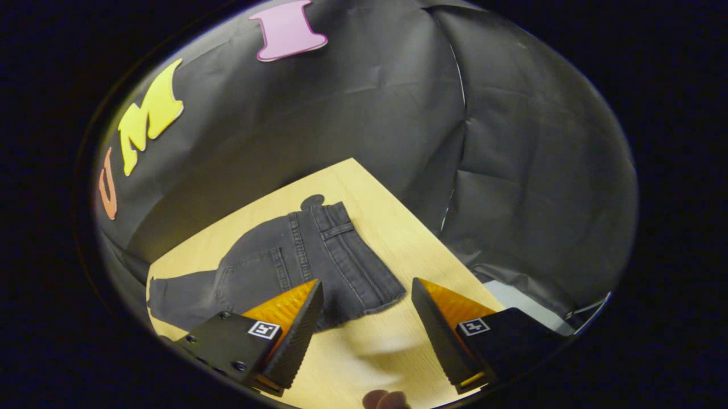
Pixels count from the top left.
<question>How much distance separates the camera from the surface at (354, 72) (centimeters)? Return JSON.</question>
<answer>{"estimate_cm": 33.4}</answer>
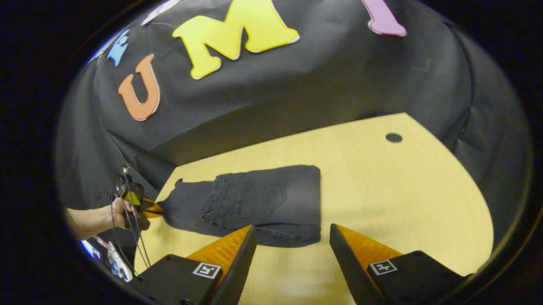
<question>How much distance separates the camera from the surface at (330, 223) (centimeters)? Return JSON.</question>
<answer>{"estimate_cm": 26.2}</answer>
